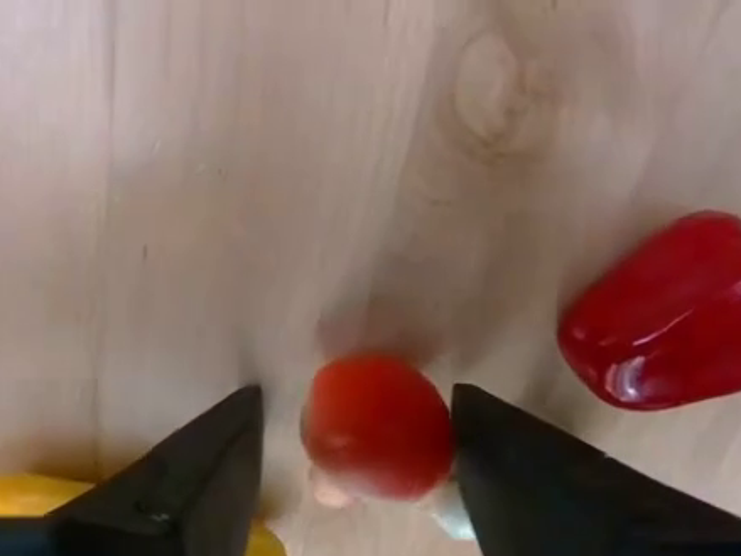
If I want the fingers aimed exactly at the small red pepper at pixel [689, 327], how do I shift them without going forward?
right: 55 mm and up: 23 mm
